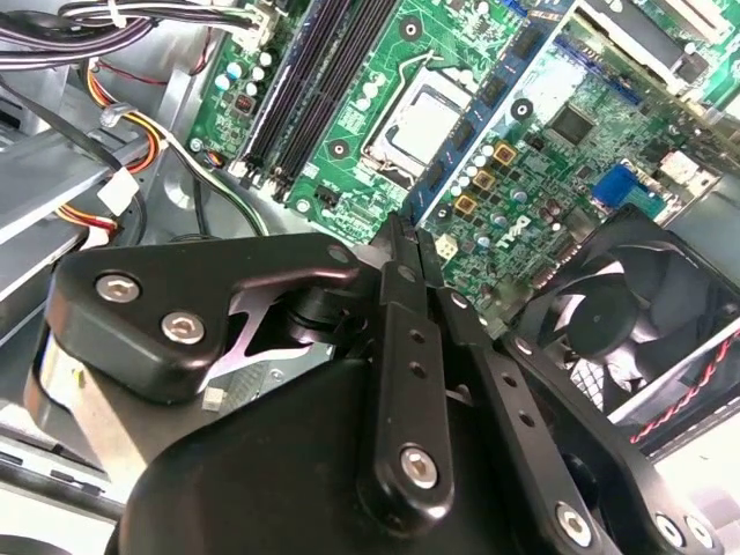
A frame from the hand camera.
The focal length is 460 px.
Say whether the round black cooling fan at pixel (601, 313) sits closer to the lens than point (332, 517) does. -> no
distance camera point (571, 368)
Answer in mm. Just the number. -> 220
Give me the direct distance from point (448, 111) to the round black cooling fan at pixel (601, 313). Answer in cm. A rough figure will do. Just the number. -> 13
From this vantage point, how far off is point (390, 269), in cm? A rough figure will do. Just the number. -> 12
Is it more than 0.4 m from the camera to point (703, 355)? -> no
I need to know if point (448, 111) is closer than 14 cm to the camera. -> no
